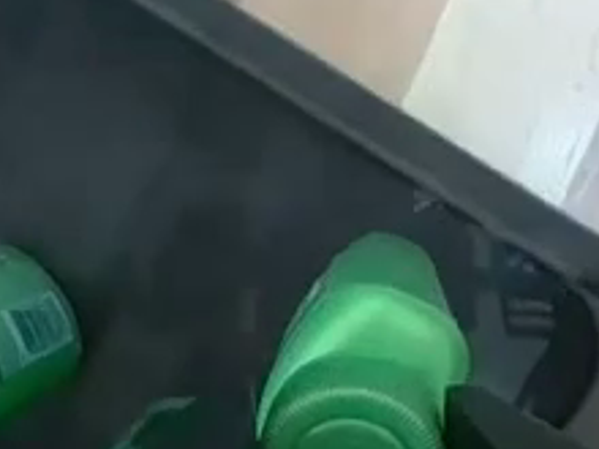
Question: How far off is the surface at [47, 319] from whoever took this picture?
Answer: approximately 19.2 centimeters

Question: The surface at [532, 238] to the surface at [189, 224], how far?
Answer: approximately 8.2 centimeters

Question: What depth would a depth sensor at the camera report for the surface at [477, 357]?
Answer: approximately 21.5 centimeters

